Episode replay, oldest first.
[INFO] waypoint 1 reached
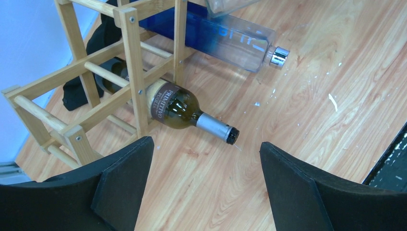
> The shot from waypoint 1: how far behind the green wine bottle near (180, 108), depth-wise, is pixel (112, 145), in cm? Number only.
16
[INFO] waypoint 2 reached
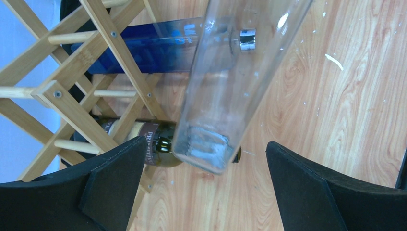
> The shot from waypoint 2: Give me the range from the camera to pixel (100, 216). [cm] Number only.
9
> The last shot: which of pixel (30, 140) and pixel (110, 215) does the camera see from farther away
pixel (30, 140)
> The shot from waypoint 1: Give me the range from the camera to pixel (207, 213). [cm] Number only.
42
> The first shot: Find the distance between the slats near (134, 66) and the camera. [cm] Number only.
27
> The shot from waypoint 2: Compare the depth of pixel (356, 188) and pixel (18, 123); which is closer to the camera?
pixel (356, 188)
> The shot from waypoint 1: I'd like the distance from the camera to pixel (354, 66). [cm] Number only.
37
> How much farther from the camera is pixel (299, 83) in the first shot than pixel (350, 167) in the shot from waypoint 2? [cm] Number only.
8
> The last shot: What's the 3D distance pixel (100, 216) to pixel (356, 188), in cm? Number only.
10
